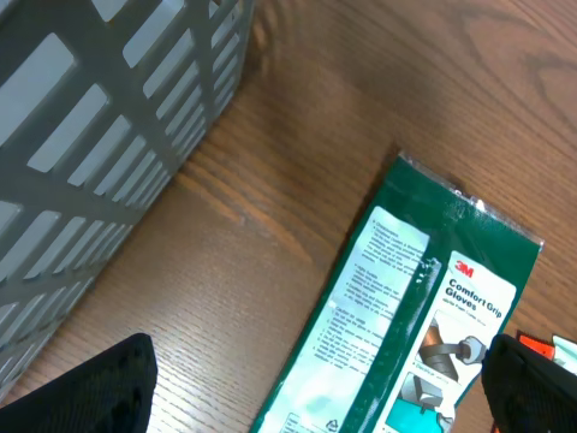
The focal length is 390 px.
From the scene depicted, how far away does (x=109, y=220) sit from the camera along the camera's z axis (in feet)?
0.627

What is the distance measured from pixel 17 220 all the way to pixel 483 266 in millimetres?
282

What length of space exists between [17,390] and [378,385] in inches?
9.41

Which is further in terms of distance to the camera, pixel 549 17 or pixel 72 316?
pixel 549 17

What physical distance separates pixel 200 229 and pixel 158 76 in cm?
16.7

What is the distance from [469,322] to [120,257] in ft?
0.828

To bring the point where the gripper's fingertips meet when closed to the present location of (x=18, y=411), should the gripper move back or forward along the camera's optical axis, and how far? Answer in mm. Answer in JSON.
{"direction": "back", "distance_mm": 33}

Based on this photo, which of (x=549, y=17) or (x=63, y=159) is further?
(x=549, y=17)

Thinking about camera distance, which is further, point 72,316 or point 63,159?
point 72,316

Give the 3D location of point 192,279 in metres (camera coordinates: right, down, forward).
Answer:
(-0.068, 0.045, 0.285)

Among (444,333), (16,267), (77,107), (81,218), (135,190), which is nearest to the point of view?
(77,107)

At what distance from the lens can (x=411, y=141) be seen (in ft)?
1.027

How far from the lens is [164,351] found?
0.911 feet

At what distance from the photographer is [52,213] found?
0.421 ft

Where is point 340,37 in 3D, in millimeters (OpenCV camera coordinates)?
(43, -147, 319)

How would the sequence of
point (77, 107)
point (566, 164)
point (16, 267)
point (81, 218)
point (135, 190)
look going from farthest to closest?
point (566, 164) > point (135, 190) > point (81, 218) > point (16, 267) > point (77, 107)

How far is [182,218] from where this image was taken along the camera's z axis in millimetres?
290

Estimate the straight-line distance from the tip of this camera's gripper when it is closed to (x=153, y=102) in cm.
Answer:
10.5

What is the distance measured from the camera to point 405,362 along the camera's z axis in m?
0.267

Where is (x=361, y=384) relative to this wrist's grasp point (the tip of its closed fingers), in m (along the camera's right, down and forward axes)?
(0.045, 0.084, 0.175)

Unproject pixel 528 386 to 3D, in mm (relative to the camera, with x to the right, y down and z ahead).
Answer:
(47, 34, 73)

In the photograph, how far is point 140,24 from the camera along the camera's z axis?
102 mm

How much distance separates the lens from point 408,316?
0.274m

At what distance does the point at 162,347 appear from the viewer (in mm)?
278

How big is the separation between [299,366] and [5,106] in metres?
0.239

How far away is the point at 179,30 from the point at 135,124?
0.036 metres

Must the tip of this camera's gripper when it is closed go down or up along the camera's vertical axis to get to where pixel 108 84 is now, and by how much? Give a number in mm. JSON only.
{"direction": "up", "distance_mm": 69}
